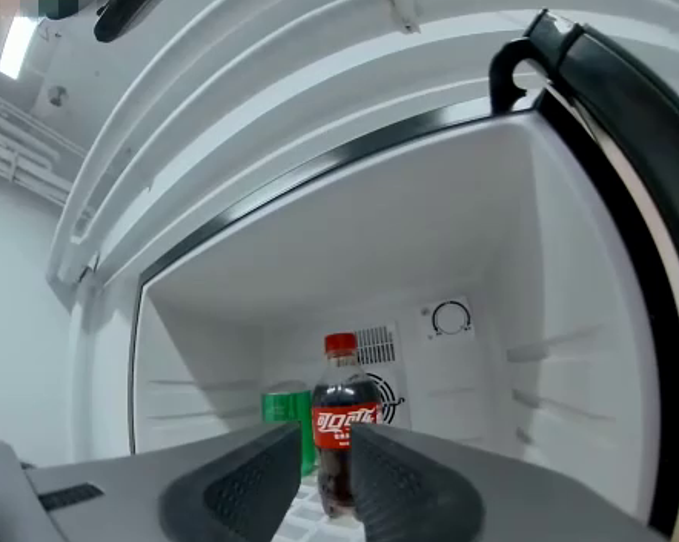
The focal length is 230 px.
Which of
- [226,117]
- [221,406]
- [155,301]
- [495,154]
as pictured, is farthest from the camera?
[226,117]

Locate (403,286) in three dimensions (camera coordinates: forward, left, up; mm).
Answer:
(269, -75, -17)

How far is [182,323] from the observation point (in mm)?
250

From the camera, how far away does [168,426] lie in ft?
0.608

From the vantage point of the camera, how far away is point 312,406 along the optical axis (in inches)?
6.69

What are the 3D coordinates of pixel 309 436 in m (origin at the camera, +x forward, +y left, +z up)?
(0.232, 0.035, -0.197)

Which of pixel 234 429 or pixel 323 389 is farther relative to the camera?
pixel 234 429

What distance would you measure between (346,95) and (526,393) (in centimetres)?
101.4

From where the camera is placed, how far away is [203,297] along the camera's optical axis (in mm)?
242

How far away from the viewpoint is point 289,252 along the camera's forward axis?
0.190m

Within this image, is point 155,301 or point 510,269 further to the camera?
point 155,301

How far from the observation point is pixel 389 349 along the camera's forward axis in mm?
287

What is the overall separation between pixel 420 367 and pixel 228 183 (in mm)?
1092

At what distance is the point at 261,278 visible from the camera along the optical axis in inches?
8.75

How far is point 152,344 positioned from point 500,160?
1.138 ft

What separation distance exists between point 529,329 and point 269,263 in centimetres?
22.1

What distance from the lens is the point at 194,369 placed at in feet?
0.794

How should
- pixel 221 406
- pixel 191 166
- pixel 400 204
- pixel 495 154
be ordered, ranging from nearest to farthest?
pixel 495 154 < pixel 400 204 < pixel 221 406 < pixel 191 166

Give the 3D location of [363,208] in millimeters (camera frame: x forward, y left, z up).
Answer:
(152, -16, 41)

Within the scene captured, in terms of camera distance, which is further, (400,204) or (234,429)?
(234,429)

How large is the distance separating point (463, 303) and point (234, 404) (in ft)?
1.106

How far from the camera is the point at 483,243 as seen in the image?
181mm
